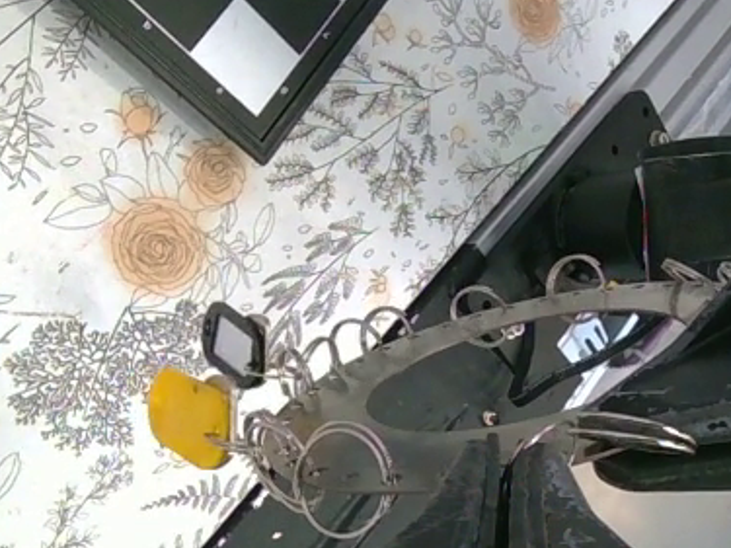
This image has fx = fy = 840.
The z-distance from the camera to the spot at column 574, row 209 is 48 centimeters.
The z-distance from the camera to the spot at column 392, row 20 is 45 centimeters.
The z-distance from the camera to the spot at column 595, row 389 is 52 centimeters.
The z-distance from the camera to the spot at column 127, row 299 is 38 centimeters.
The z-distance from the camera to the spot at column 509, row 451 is 13 centimeters.
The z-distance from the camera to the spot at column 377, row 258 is 44 centimeters.
